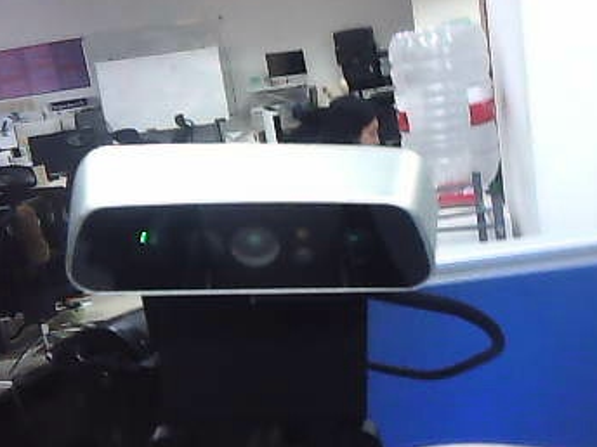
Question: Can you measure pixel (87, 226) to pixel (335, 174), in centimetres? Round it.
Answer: 5 cm.

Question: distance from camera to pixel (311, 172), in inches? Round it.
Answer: 7 in.

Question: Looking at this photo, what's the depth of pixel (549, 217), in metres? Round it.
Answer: 1.61 m.

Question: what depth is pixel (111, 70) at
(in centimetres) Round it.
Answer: 652 cm.

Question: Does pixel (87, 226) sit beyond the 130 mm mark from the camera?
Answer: Yes.

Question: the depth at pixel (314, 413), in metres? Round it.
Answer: 0.20 m.

